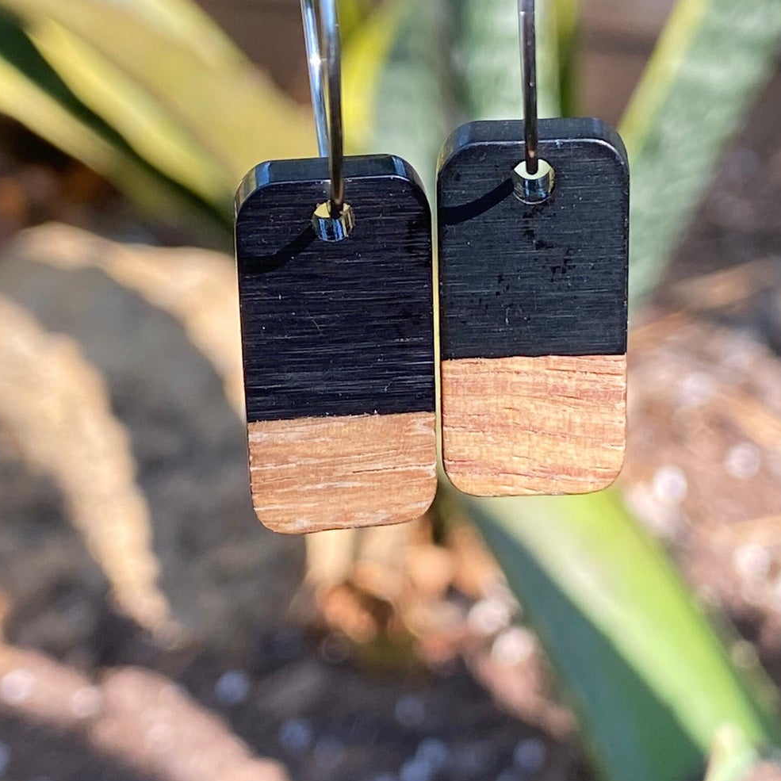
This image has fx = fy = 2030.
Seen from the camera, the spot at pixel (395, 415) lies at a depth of 13.8 cm.
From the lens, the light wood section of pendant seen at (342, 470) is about 13.9 cm away.
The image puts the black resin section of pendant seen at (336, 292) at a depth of 13.4 cm.
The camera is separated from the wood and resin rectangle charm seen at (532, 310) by 13.6 cm.
